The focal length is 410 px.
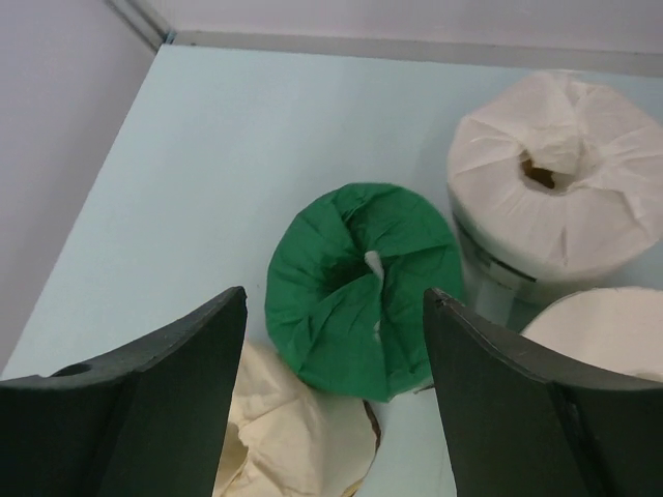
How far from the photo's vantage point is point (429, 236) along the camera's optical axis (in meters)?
0.200

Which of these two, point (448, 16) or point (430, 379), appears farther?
point (448, 16)

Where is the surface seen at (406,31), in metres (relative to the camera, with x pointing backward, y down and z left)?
(-0.382, -0.209, -0.067)

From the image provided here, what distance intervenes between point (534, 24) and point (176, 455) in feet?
1.266

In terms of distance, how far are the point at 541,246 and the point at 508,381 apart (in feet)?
0.436

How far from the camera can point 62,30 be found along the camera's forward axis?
43.9 centimetres

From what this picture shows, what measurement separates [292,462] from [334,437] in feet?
0.096

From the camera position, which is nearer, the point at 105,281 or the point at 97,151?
the point at 105,281

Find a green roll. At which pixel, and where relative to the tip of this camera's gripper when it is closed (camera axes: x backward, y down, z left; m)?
[357, 290], offset (-0.044, 0.002, -0.012)

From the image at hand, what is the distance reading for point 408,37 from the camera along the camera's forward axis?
15.18 inches

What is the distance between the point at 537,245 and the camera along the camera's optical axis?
0.190 m

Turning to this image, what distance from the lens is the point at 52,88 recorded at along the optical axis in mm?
444

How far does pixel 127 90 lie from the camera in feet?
1.701

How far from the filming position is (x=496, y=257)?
21.9 centimetres

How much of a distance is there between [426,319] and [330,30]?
0.371 meters

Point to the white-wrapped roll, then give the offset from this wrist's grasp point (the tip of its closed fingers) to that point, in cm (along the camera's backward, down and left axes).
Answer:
(554, 197), offset (-4.0, -4.2, -10.4)

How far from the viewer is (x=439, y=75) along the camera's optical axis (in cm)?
36.1

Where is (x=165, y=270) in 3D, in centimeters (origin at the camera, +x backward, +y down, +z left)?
(-39.2, 1.9, 16.6)

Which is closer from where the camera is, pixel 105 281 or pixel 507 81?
pixel 507 81
